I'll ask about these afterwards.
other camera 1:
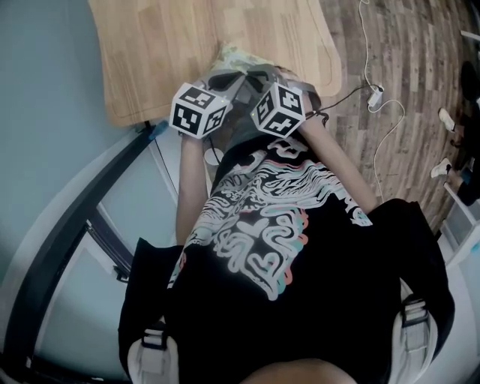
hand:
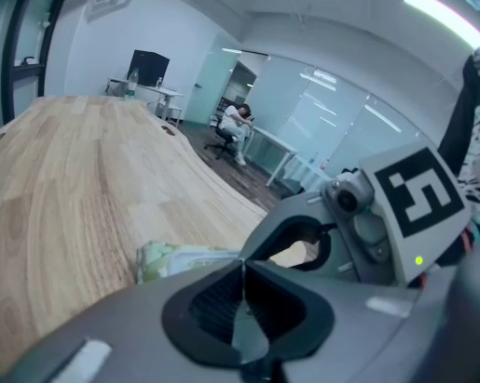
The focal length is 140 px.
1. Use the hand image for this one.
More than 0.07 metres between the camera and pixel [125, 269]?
yes
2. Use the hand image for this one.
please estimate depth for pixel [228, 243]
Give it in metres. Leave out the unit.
0.25
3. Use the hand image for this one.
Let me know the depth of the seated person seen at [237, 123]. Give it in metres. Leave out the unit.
2.44
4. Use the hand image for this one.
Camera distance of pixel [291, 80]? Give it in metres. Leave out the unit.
2.41
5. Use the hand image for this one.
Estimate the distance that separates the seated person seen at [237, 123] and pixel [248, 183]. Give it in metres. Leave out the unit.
1.16
